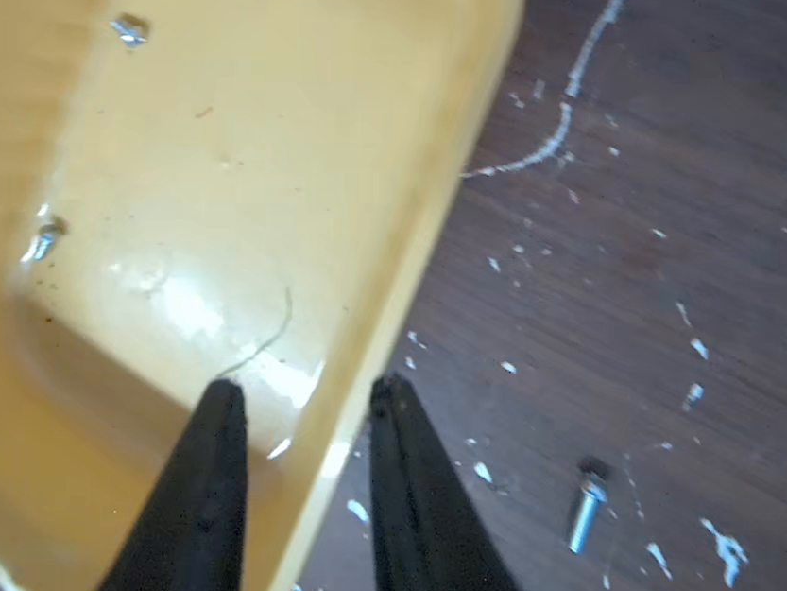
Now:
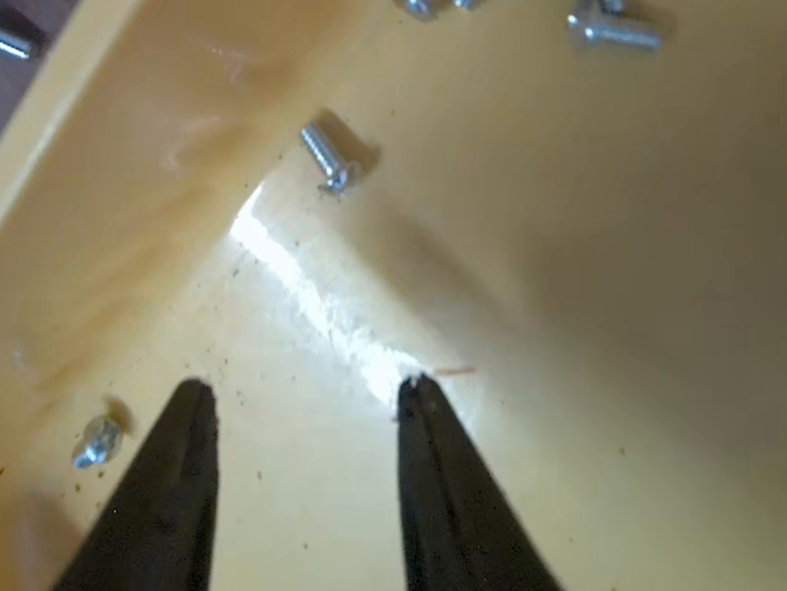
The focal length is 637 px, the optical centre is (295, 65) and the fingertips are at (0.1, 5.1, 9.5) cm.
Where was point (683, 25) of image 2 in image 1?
out of view
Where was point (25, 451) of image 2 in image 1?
[5, 257]
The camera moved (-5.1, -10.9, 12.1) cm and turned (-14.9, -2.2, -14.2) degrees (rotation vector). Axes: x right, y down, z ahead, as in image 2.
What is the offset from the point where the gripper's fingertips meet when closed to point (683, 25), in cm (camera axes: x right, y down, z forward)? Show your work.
Same point in image 1: out of view, so can't triangulate
Depth by eye ≈ 10.6 cm
Right of the camera = (x - centre x) · depth / focal length = (683 - 295) · 10.6 / 637 = 6.5 cm
Down from the camera = (y - centre y) · depth / focal length = (25 - 65) · 10.6 / 637 = -0.7 cm
Offset = (right, down, depth) - fingertips = (6.5, -0.7, 10.6) - (0.1, 5.1, 9.5) = (6.4, -5.8, 1.1) cm
Is that point where the fingertips would close? no
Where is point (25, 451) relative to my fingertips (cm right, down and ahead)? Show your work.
Same point in image 1: (5, 257)
Lens distortion: small
Without the rotation = (5, 257) rotated by (14.9, 2.2, 14.2) degrees = (25, 16)
Shift in y = 16 - 451 = -435 px
Pixels from centre = 16 - 65 = -49 px
Depth = (focal length · move down - pixels from centre · move ahead) / shift = (637 · (-10.9) - (-49) · 12.1) / (-435) = (-6943.3 - (-592.9)) / (-435) = -6350.4 / (-435) = 14.6 cm
Right of the camera ≈ -6.2 cm
Down from the camera ≈ 8.3 cm
Offset = (right, down, depth) - fingertips = (-6.2, 8.3, 14.6) - (0.1, 5.1, 9.5) = (-6.3, 3.2, 5.1) cm
Is that point where the fingertips would close? no
